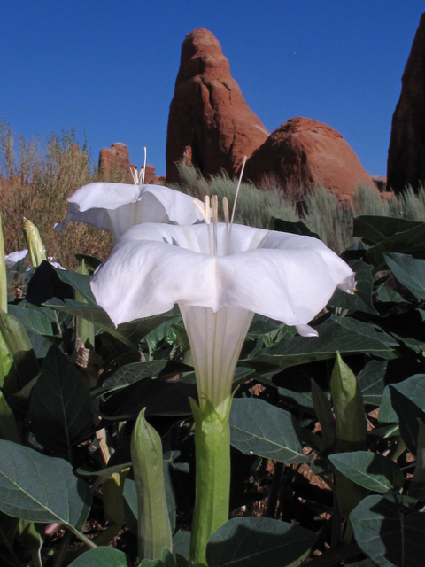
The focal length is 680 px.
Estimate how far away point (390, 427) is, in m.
0.456
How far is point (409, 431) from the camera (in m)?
0.423
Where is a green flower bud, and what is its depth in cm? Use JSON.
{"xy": [348, 431], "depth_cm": 41.8}
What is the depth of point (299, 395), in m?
0.484
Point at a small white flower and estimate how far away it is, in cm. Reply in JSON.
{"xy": [129, 207], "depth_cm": 55.4}
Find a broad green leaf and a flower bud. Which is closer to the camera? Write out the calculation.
Broad green leaf: pixel (324, 345), depth ≈ 43.8 cm
Flower bud: pixel (150, 490), depth ≈ 36.5 cm
Depths: 36.5 < 43.8
Closer: flower bud
